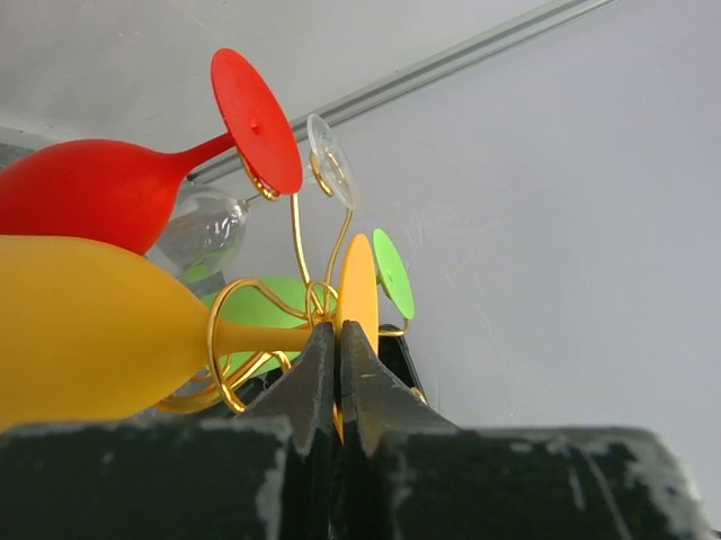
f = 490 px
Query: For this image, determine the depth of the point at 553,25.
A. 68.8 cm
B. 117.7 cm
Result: A. 68.8 cm
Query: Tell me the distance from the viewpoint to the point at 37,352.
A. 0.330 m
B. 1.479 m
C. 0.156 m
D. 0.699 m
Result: C. 0.156 m
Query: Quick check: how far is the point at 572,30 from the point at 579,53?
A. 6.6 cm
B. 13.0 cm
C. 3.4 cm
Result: C. 3.4 cm
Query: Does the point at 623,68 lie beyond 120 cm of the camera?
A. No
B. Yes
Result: A. No
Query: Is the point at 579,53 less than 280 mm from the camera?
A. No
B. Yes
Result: A. No
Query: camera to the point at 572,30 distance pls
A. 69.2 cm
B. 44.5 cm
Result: A. 69.2 cm
